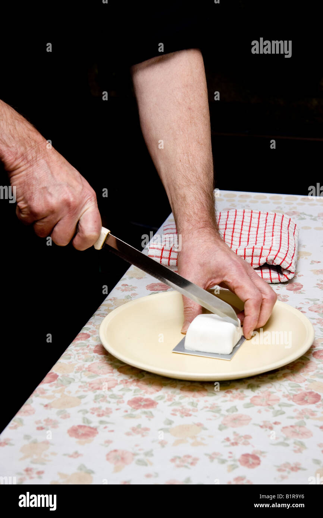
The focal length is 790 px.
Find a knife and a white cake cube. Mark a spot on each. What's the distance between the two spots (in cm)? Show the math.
Knife: pixel (166, 275), depth ≈ 98.0 cm
White cake cube: pixel (212, 334), depth ≈ 93.4 cm
Difference across the image ≈ 8.8 cm
Depth difference = 98.0 − 93.4 = 4.6 cm
Distance = √(difference across the image² + depth difference²) = √(8.8² + 4.6²) = 9.9 cm
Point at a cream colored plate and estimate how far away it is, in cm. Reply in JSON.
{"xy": [163, 329], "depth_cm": 102.7}
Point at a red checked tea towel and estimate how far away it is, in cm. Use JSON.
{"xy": [244, 241], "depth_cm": 124.6}
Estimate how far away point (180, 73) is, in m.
1.264
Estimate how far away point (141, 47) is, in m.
1.266
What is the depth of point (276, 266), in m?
1.193
